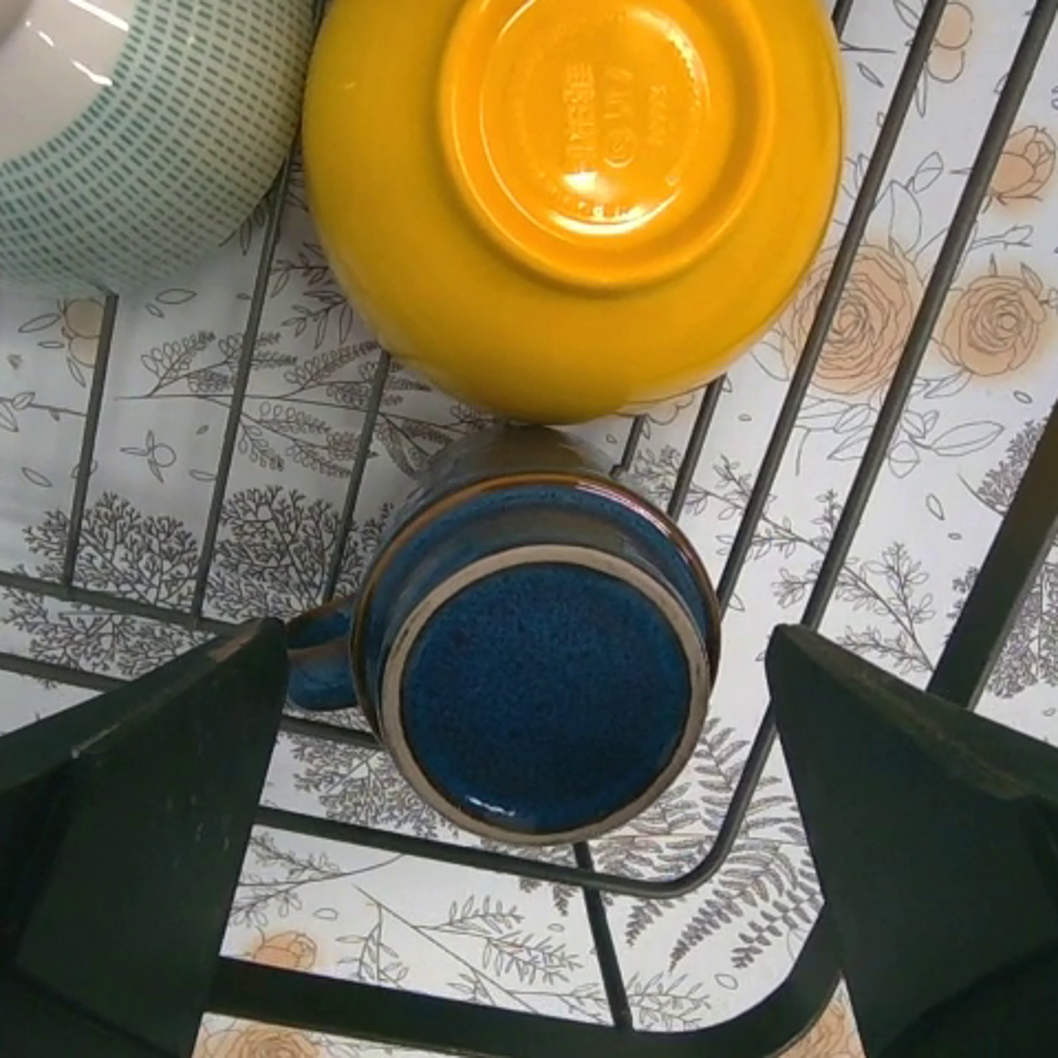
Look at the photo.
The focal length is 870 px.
width (the dark blue mug): 6cm
depth reading for the dark blue mug: 13cm
the dish rack distance from lens: 14cm
the dark blue mug at (523,649) to the white bowl at (58,144) straight line: 11cm
depth at the white bowl: 14cm
